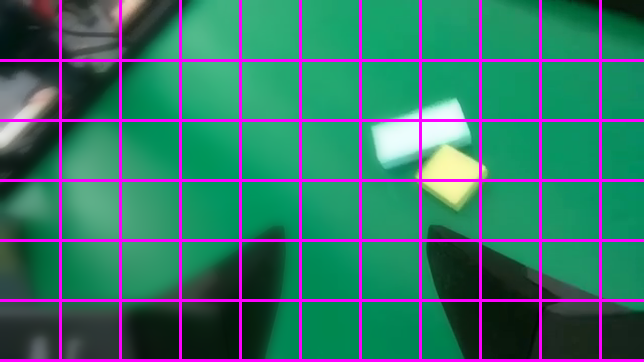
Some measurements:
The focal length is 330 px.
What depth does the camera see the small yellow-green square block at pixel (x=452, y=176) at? Approx. 20.1 cm.
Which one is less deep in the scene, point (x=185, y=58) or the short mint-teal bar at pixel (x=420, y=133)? The short mint-teal bar at pixel (x=420, y=133).
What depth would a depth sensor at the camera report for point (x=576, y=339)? Approx. 5.1 cm.
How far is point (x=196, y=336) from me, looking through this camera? Approx. 4.8 cm.
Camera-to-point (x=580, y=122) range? Approx. 19.6 cm.
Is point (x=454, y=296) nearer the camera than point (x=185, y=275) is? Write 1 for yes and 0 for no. 1
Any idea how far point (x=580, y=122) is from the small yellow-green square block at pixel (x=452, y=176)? Approx. 8.3 cm.
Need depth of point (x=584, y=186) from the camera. Approx. 18.3 cm.
